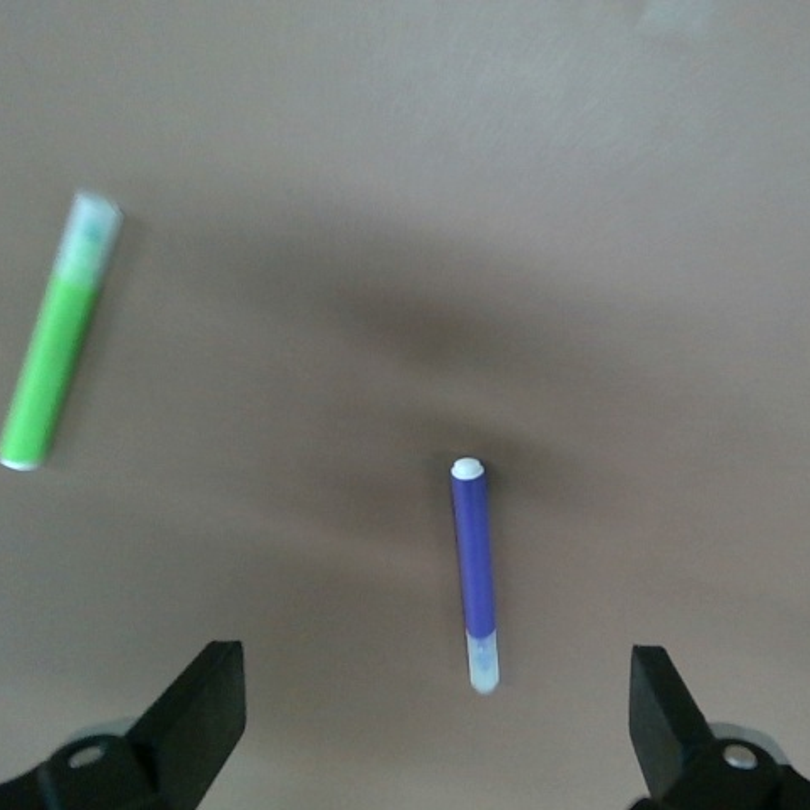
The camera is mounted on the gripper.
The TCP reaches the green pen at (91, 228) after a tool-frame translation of 5.9 inches to the left, 5.0 inches up and 4.4 inches forward.
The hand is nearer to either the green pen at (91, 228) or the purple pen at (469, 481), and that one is the purple pen.
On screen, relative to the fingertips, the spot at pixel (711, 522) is higher.
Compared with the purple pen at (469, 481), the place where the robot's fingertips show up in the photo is lower.
